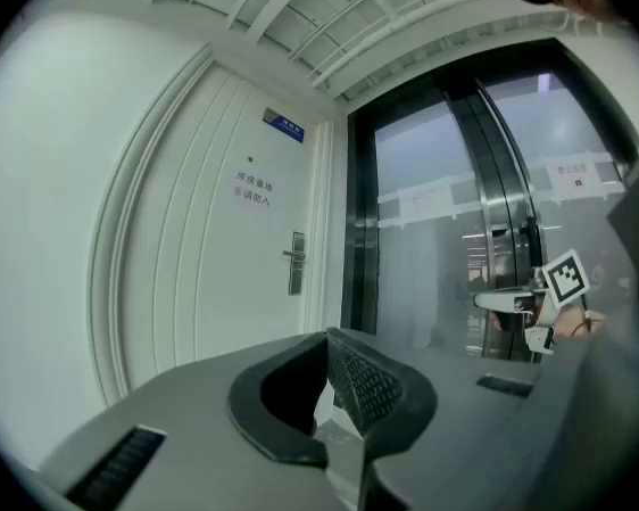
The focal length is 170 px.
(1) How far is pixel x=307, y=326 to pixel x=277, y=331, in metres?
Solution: 0.164 m
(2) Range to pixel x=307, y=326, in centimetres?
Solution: 89.3 cm
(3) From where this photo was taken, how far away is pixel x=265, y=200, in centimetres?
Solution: 81.0 cm
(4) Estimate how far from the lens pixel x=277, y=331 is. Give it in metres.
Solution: 0.811 m
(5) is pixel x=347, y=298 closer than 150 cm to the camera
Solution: yes
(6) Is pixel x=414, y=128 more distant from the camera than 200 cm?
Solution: no
